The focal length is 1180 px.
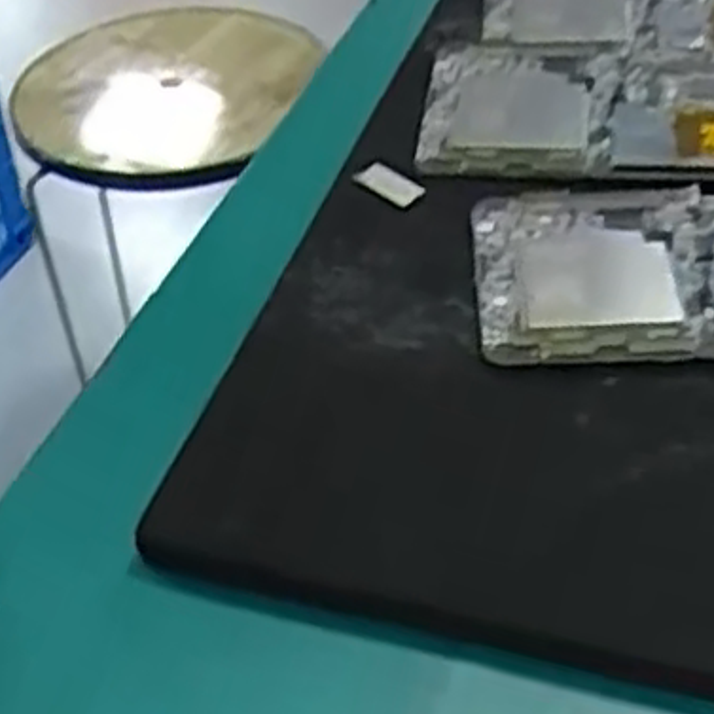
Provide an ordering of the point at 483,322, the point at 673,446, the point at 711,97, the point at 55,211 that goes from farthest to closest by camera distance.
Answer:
the point at 55,211 → the point at 711,97 → the point at 483,322 → the point at 673,446

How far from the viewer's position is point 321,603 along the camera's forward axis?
0.27m

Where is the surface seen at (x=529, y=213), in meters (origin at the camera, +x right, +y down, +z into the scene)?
(0.050, -0.042, 0.348)

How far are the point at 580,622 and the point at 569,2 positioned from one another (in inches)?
11.17

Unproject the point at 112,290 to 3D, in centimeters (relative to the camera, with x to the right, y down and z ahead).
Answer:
(-28.3, -7.7, 136.6)

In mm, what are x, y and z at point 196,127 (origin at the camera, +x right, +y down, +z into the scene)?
(-154, -219, 1133)

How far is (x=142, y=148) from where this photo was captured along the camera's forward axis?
1200 millimetres

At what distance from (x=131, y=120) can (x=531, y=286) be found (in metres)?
0.94

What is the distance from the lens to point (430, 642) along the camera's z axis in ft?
0.85

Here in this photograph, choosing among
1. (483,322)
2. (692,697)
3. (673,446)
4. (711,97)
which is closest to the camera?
(692,697)

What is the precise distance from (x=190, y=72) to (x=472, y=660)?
921mm

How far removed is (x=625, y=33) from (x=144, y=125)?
824 mm

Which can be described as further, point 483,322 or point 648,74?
point 648,74

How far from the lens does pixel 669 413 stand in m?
0.29

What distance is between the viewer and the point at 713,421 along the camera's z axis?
29.0 cm

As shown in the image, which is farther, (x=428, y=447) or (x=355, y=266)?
(x=355, y=266)

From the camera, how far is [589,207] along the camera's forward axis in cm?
34.8

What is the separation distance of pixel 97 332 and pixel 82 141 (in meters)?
0.26

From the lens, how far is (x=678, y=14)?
427mm

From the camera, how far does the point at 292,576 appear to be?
268mm

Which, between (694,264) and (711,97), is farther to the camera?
(711,97)

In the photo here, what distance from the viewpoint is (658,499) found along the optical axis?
0.28m

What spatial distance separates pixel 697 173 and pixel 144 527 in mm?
195
